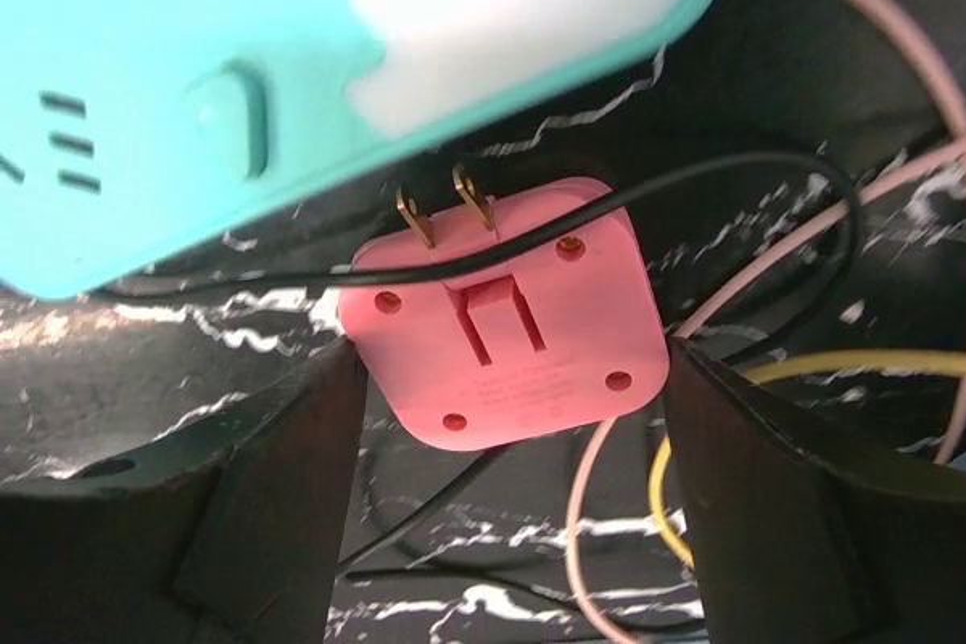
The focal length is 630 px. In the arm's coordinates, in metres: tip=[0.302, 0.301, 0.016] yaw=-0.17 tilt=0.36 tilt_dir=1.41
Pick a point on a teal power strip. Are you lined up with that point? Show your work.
Teal power strip: pixel (231, 41)
Spot straight below the gripper: (514, 346)
Gap right in the picture ≈ -0.034 m
Gap up in the picture ≈ 0.076 m
Picture right, in the arm's axes = (cos(yaw), sin(yaw)) = (cos(-0.17), sin(-0.17)) = (0.986, -0.169)
Picture up, in the arm's axes = (-sin(yaw), cos(yaw)) = (0.169, 0.986)
Move = gap right × picture right + gap up × picture up = -0.034 × (0.986, -0.169) + 0.076 × (0.169, 0.986) = (-0.021, 0.081) m
Goal = tip + move = (0.302, 0.301) + (-0.021, 0.081) = (0.281, 0.382) m
Length of the move = √((-0.021)² + 0.081²) = 0.084 m
Lined up (within 0.02 m)? 0.084 ≥ 0.02, so no
